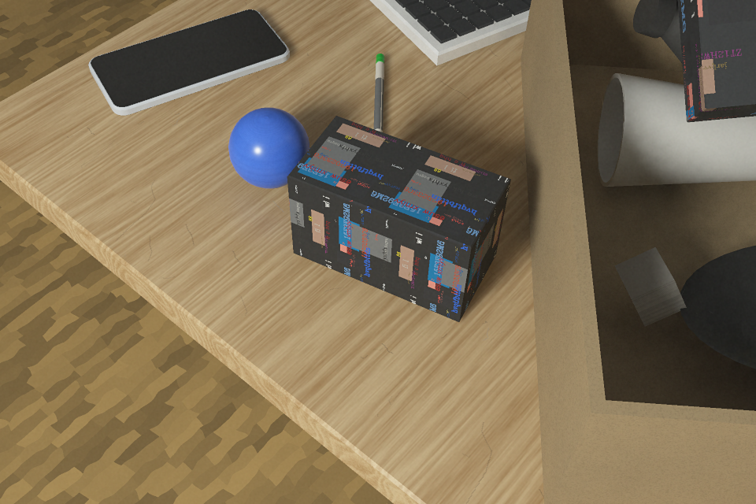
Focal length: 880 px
Out of the pen at (379, 92) and the box at (397, 216), the one further from the camera is the pen.
The camera sees the block at (650, 287) at a depth of 20 inches.
Along the camera's viewing axis, the phone at (187, 61) is 28 inches out.
The distance between the lens and the point at (1, 422) is 58 inches.
